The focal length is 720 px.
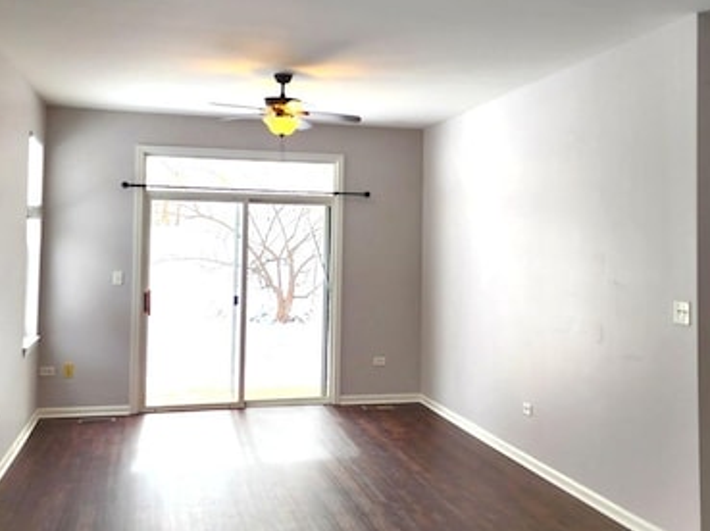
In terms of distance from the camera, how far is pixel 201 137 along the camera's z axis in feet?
22.3

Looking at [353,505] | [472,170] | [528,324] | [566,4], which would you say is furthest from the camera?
[472,170]

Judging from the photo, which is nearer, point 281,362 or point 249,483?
point 249,483

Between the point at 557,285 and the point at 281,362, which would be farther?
the point at 281,362

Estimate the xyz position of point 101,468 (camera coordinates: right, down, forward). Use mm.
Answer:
(-1725, 1375, 5072)

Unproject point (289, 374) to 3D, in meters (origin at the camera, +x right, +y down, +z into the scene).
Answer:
(-0.63, 1.06, 7.17)

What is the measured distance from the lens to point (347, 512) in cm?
425

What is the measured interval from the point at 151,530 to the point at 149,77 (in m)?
3.04

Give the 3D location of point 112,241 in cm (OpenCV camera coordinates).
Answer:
(-220, -23, 665)

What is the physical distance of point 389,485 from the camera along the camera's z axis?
4.74 meters

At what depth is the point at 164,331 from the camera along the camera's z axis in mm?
6845

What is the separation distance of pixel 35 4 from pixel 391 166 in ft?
13.7

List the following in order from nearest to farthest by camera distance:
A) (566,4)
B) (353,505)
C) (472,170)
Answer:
1. (566,4)
2. (353,505)
3. (472,170)

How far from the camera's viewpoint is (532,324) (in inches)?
203

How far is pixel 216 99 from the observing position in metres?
5.92

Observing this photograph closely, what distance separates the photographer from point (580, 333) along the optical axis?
14.9ft

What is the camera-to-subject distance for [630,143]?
4.02m

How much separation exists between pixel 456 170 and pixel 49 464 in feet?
13.2

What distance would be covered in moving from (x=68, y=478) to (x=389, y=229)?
3.73m

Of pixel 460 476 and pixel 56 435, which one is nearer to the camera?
pixel 460 476

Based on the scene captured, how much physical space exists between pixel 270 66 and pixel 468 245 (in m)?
2.47

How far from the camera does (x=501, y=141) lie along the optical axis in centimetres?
566

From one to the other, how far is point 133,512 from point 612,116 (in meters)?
3.62
